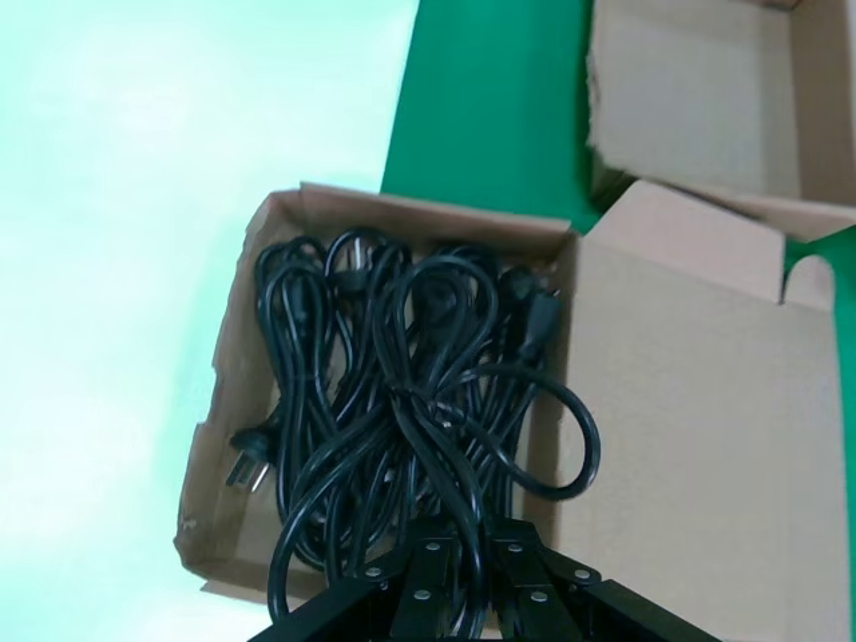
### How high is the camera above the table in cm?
36.0

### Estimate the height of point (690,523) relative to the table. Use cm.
3.2

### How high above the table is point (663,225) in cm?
5.0

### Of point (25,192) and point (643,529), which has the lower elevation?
point (25,192)

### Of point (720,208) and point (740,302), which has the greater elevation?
point (720,208)

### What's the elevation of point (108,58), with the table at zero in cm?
0.0

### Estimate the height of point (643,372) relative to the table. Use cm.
4.0

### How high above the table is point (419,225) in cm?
3.4

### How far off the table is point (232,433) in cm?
2.6

